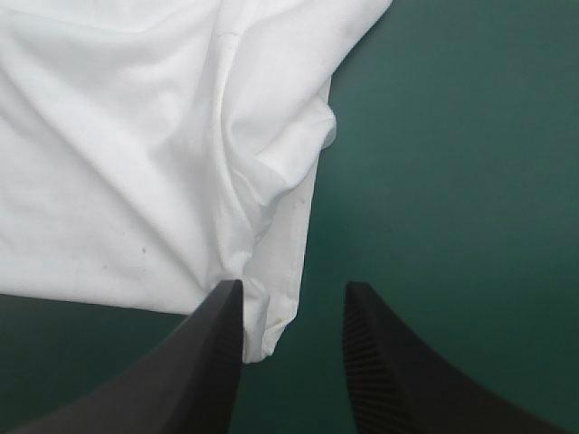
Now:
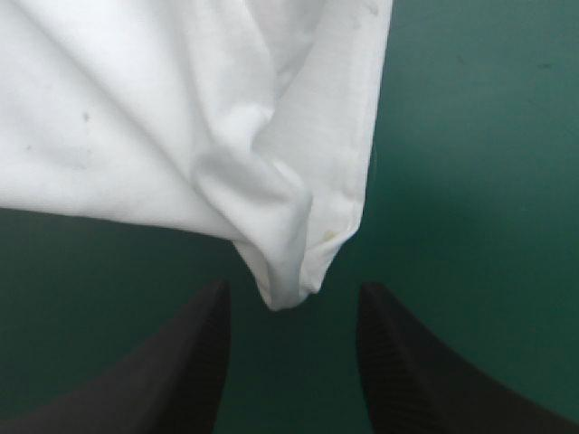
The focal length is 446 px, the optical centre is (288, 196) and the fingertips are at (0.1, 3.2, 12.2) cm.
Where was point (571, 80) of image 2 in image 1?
[401, 238]
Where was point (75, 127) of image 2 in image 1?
[136, 256]
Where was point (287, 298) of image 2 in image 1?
[254, 356]
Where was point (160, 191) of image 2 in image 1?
[184, 293]
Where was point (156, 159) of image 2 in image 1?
[184, 275]
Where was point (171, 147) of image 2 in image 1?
[194, 269]
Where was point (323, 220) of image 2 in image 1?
[275, 312]
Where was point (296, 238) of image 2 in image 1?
[261, 319]
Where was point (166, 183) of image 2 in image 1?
[188, 289]
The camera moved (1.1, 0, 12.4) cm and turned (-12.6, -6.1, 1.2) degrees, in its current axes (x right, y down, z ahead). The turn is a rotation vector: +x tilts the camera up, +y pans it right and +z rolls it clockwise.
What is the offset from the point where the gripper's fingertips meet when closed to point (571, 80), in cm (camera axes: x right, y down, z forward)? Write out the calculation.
In image 1: (401, 238)
Lens distortion: small
With the camera's turn undone = (401, 238) rotated by (12.6, 6.1, -1.2) degrees = (454, 136)
Parallax in x = 454 - 571 = -117 px
Pixels from centre = 454 - 288 = 166 px
Depth = (focal length * move right - pixels from centre * move ahead) / parallax = (446 * 1.1 - 166 * 12.4) / (-117) = (490.6 - 2058.4) / (-117) = -1567.8 / (-117) = 13.4 cm
Right of the camera = (x - centre x) * depth / focal length = (571 - 288) * 13.4 / 446 = 8.5 cm
Down from the camera = (y - centre y) * depth / focal length = (80 - 196) * 13.4 / 446 = -3.5 cm
From the fingertips = (right, down, depth) - fingertips = (8.5, -3.5, 13.4) - (0.1, 3.2, 12.2) = (8.4, -6.7, 1.2) cm
Between the fingers? no
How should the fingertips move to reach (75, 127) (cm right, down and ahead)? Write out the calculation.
In image 1: (136, 256)
Lens distortion: small
With the camera's turn undone = (136, 256) rotated by (12.6, 6.1, -1.2) degrees = (188, 160)
Parallax in x = 188 - 75 = 113 px
Pixels from centre = 188 - 288 = -100 px
Depth = (focal length * move right - pixels from centre * move ahead) / parallax = (446 * 1.1 - (-100) * 12.4) / 113 = (490.6 - (-1240)) / 113 = 1730.6 / 113 = 15.3 cm
Right of the camera = (x - centre x) * depth / focal length = (75 - 288) * 15.3 / 446 = -7.3 cm
Down from the camera = (y - centre y) * depth / focal length = (127 - 196) * 15.3 / 446 = -2.4 cm
From the fingertips = (right, down, depth) - fingertips = (-7.3, -2.4, 15.3) - (0.1, 3.2, 12.2) = (-7.4, -5.6, 3.1) cm
Between the fingers? no
